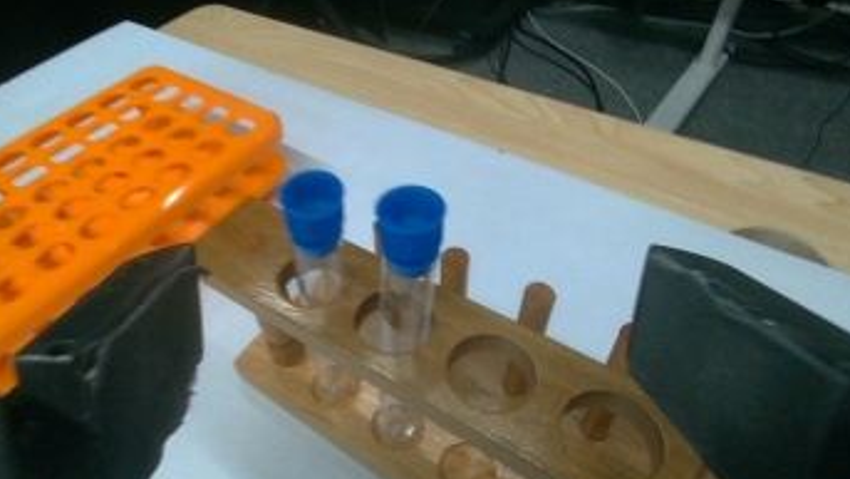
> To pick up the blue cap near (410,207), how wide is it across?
Around 0.6 inches
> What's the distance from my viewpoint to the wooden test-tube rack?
Around 4.8 inches
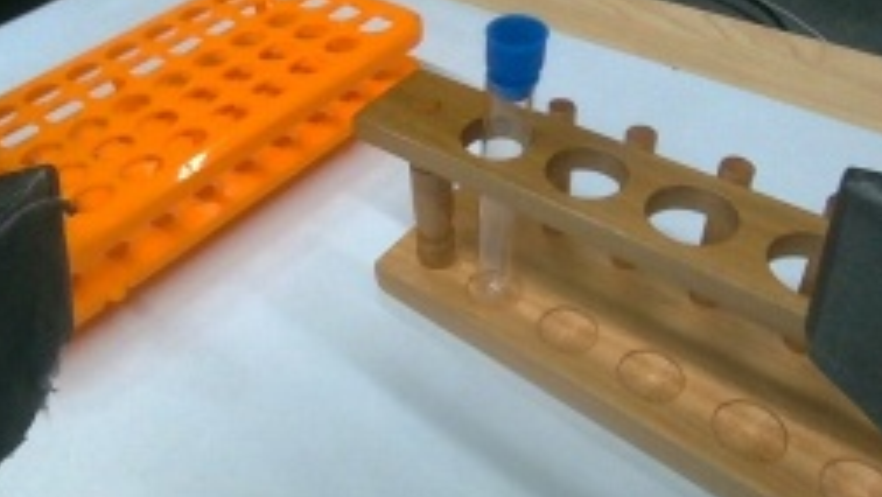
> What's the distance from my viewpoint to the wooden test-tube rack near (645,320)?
Around 10.0 inches
